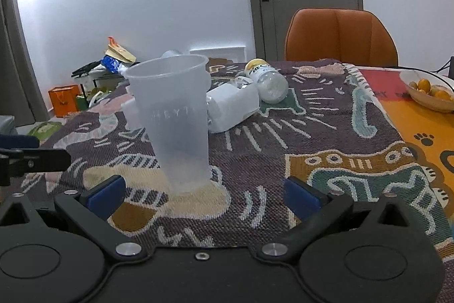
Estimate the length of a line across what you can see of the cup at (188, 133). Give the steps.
Physical size ≈ 16.4 cm
Opposite edges: (163, 57), (205, 184)
Size in the image = √((205 - 163)² + (184 - 57)²) = 134 px
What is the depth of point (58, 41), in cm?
228.0
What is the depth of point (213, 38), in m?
1.959
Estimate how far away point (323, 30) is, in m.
0.865
